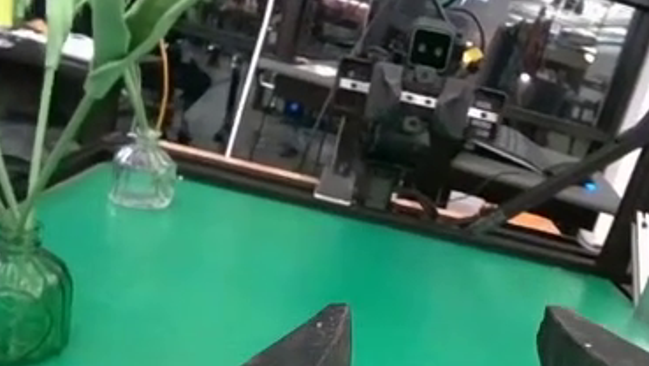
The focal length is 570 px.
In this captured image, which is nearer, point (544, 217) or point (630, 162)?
point (630, 162)

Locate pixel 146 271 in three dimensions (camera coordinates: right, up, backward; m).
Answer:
(-0.147, -0.076, -0.496)

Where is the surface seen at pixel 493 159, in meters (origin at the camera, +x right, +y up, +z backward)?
(0.334, 0.047, -1.098)

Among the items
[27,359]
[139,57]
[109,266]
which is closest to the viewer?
[139,57]

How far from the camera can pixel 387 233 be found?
74.6 centimetres

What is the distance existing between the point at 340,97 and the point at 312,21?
64.5 centimetres

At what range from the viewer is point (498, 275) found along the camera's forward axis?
2.262 ft

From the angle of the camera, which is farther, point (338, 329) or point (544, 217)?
point (544, 217)

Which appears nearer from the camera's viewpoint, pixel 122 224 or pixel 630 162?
pixel 122 224

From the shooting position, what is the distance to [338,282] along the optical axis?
56.6 cm

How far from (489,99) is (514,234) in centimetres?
31.3

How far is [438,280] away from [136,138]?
0.367m

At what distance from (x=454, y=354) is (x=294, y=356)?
43.4 centimetres

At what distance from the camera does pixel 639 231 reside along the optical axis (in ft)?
2.452

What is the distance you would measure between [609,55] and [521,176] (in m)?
2.985

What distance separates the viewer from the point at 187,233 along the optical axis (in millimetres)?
594

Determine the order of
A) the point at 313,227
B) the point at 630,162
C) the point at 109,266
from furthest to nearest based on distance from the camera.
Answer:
the point at 630,162 > the point at 313,227 > the point at 109,266

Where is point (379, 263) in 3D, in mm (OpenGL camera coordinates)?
(63, -91, -637)

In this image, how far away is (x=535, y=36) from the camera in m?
3.679

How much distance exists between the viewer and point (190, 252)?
1.821 ft

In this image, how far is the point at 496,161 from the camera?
1094mm

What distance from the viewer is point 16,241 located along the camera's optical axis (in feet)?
1.141

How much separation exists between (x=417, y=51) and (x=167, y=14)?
0.397 meters
